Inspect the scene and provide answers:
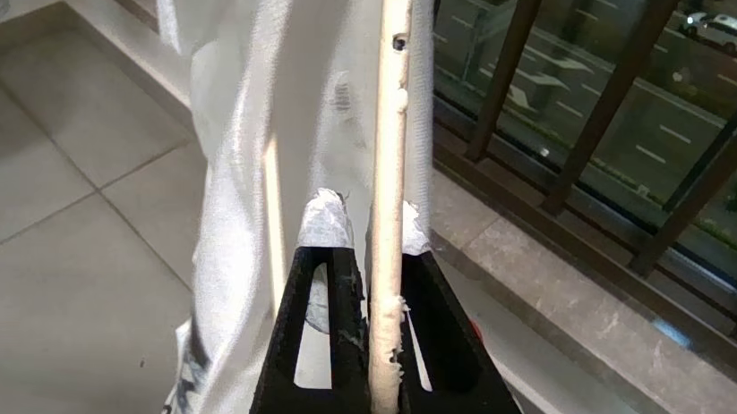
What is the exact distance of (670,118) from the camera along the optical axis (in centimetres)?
65.4

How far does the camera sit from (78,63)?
1293 millimetres

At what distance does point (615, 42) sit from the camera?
2.174ft

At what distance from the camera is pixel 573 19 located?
68.6 centimetres

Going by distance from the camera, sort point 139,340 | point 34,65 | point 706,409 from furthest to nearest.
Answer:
point 34,65, point 139,340, point 706,409

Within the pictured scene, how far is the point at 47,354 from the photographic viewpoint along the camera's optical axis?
34.57 inches

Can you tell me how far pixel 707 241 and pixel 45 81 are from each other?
1289 mm

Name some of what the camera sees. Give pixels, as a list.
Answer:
- wire (390,132)
- shirt (271,88)

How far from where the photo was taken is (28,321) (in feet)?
2.99

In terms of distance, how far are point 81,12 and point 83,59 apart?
11.0 centimetres

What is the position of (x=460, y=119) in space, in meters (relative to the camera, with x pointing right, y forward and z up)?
(0.131, 0.863, 0.126)

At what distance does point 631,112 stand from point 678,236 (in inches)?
5.75

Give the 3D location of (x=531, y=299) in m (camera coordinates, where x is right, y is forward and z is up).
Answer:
(0.199, 0.732, -0.115)

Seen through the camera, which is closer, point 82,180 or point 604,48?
point 604,48

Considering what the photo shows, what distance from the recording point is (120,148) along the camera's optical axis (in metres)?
1.13

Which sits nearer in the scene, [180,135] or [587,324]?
[587,324]

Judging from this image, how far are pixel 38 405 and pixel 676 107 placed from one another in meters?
0.94

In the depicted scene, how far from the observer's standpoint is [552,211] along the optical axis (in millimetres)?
772
